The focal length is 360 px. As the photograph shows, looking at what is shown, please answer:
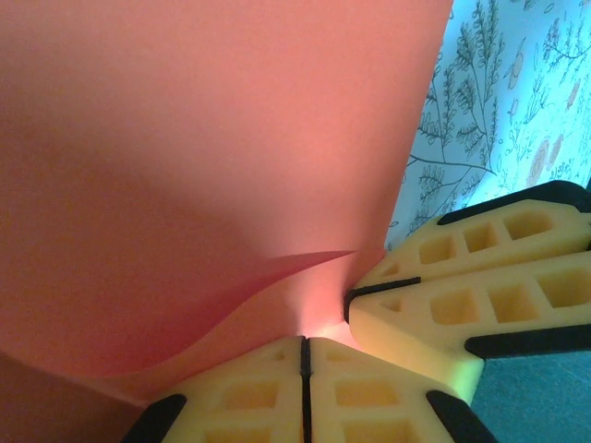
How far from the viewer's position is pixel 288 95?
0.07 metres

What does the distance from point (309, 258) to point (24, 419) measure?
59mm

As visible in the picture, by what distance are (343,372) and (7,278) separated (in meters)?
0.06

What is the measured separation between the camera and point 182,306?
0.209 feet

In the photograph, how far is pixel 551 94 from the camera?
196mm

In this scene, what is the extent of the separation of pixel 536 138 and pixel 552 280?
15.9 cm

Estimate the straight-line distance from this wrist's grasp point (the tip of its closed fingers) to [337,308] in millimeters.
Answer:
17

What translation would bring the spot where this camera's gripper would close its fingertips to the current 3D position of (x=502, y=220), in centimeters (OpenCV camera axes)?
(5.5, -3.5, 0.6)

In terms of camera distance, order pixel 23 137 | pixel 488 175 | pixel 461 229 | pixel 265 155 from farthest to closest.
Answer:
pixel 488 175
pixel 461 229
pixel 265 155
pixel 23 137

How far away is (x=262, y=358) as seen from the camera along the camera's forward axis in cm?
7.7

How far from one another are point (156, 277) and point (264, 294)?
0.03m

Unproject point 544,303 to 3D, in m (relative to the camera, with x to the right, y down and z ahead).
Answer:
(0.052, 0.017, 0.075)

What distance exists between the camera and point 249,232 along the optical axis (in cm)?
7.0

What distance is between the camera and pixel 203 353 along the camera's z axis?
2.82 inches

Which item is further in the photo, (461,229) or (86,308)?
(461,229)

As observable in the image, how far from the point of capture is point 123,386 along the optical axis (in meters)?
0.06

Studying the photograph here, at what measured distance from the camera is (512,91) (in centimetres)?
15.0

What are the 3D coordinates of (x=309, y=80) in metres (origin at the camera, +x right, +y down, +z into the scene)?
(0.002, -0.027, 0.069)

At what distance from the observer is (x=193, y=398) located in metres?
0.06

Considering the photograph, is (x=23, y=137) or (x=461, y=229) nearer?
(x=23, y=137)

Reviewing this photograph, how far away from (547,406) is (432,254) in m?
0.05

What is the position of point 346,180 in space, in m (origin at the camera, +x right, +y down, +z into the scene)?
(0.012, -0.010, 0.088)

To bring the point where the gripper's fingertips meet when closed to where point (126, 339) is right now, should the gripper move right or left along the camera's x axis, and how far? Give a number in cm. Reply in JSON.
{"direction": "left", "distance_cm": 3.0}

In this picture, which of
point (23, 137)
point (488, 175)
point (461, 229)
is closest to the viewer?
point (23, 137)

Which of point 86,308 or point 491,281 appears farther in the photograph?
point 491,281

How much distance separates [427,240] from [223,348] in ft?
0.22

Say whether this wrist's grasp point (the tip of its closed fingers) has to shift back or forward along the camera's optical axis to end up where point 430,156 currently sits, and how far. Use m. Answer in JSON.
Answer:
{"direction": "forward", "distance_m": 0.022}
